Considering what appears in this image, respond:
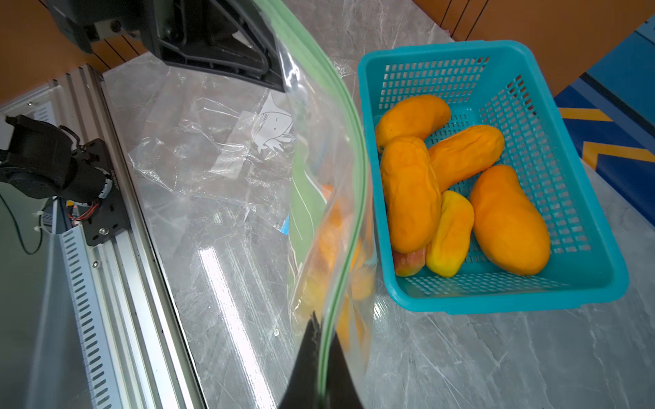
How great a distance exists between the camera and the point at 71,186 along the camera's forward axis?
363 millimetres

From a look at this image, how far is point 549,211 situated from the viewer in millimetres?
312

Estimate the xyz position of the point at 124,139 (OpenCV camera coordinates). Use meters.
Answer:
(-0.394, -0.113, 0.460)

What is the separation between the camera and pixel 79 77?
0.515m

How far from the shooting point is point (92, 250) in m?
0.393

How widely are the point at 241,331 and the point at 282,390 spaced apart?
9.4 cm

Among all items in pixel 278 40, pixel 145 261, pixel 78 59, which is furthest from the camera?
pixel 78 59

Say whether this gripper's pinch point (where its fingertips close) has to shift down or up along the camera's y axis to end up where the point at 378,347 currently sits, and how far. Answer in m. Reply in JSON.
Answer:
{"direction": "down", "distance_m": 0.148}

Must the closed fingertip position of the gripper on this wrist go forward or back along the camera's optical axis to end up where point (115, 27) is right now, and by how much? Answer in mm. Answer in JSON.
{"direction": "forward", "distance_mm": 27}

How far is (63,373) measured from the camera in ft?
1.121

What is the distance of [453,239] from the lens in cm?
32.0

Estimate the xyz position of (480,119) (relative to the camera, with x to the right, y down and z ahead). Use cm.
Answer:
(29.4, -13.6, 42.0)

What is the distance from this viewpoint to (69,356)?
1.142 feet

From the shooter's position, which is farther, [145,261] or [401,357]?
[145,261]

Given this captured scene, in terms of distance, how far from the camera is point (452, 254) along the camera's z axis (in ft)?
1.031

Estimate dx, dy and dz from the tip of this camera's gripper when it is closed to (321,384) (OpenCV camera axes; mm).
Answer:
(0, -3, -31)

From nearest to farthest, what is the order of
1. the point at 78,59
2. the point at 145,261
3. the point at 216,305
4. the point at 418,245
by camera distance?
the point at 418,245
the point at 216,305
the point at 145,261
the point at 78,59

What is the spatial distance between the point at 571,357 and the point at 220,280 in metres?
0.515

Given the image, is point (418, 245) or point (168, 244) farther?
point (168, 244)

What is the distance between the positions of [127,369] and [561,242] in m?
0.626

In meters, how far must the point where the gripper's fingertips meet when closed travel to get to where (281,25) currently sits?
0.124

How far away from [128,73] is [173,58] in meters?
0.546

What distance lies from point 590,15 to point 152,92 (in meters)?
0.770

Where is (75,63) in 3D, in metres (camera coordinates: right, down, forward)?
(-0.550, -0.286, 0.515)

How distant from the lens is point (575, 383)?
30.7 centimetres

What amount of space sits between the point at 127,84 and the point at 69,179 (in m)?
0.252

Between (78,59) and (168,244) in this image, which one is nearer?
(168,244)
